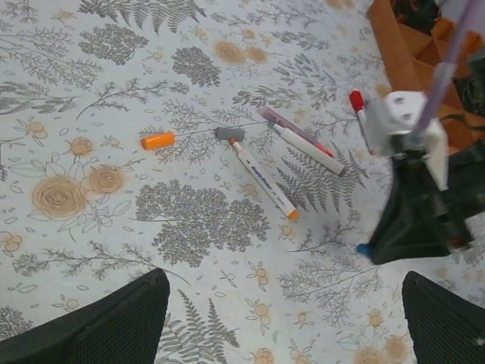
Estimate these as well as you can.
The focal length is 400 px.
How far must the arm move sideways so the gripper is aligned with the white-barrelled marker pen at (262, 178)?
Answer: 31 millimeters to the left.
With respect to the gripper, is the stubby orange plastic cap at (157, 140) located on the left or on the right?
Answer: Left.
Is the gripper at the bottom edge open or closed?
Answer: The gripper is open, with its two fingers wide apart.
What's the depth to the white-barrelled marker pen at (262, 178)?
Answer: 433 millimeters.
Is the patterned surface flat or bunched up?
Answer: The patterned surface is lying flat.
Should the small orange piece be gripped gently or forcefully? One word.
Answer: Gently
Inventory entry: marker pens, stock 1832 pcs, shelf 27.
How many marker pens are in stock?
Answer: 1832 pcs
